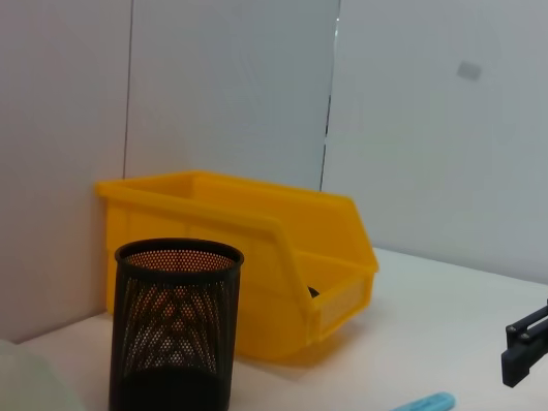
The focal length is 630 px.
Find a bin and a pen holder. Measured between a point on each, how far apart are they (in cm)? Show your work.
Bin: at (239, 256), depth ≈ 42.5 cm
Pen holder: at (177, 340), depth ≈ 39.0 cm
Offset in the image plane ≈ 5.7 cm
Depth offset = 42.5 - 39.0 = 3.5 cm
Distance = √(offset in the image plane² + depth offset²) = √(5.7² + 3.5²) = 6.7 cm
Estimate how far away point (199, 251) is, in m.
0.455
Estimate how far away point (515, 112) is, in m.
0.831
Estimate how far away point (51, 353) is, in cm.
48.8
